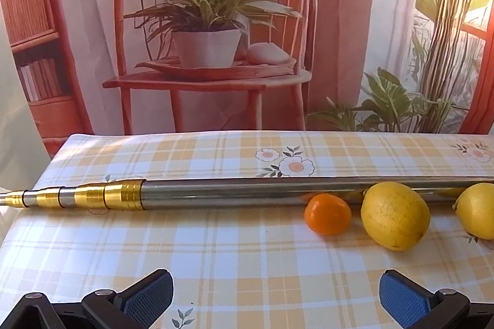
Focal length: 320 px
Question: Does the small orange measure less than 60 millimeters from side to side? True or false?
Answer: True

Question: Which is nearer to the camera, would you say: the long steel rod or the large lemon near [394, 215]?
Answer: The large lemon

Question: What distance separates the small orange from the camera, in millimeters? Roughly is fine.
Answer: 266 millimeters

